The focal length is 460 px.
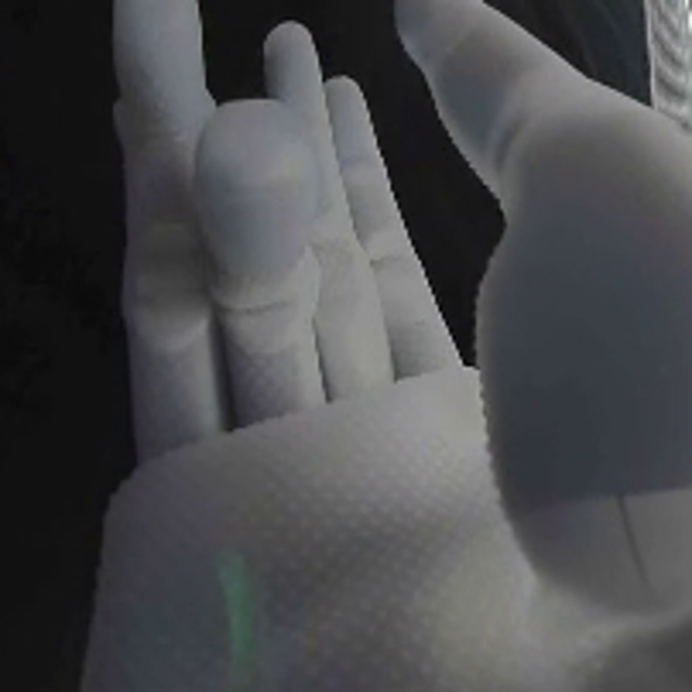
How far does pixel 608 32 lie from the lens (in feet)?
3.871

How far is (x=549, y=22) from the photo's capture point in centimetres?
97.5

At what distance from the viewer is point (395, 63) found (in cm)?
70.9

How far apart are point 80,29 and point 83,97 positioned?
68mm

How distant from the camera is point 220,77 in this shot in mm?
566

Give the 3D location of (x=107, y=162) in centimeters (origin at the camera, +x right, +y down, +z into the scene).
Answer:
(-28.3, -14.6, 49.7)

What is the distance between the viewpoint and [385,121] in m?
0.696

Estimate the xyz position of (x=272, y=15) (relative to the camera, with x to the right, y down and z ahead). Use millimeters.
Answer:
(-125, -365, 593)

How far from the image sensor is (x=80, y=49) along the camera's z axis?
466 mm

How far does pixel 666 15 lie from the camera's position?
136.1 centimetres

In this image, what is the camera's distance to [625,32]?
4.165ft

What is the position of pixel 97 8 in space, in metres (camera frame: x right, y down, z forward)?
(-0.324, -0.290, 0.470)

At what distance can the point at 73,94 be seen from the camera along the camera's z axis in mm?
468
